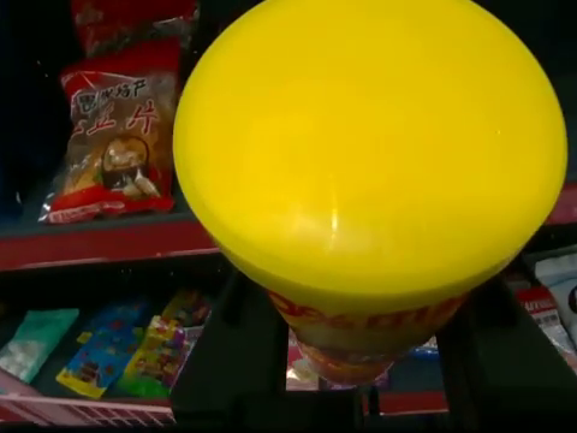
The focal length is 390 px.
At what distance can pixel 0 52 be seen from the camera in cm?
66.9

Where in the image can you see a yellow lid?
[370, 143]

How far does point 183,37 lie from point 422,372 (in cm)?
67.8

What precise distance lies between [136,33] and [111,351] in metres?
0.626

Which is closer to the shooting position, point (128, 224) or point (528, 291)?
point (128, 224)

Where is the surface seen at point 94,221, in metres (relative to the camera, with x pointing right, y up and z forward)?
(-0.236, -0.007, 0.504)

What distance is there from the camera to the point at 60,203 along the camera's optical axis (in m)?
0.532

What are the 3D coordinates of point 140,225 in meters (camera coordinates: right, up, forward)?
(-0.173, -0.011, 0.481)

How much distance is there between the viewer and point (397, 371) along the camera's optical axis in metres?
0.675

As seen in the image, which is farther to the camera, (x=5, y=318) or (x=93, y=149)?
(x=5, y=318)

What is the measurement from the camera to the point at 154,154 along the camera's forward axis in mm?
519

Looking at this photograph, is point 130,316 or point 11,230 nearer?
point 11,230

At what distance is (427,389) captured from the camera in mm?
643

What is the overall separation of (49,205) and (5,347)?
65.8 centimetres

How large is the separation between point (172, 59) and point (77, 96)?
0.467 ft

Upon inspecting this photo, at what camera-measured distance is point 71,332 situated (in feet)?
3.240

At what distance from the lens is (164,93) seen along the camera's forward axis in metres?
0.565

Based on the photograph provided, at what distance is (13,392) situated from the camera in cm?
54.8
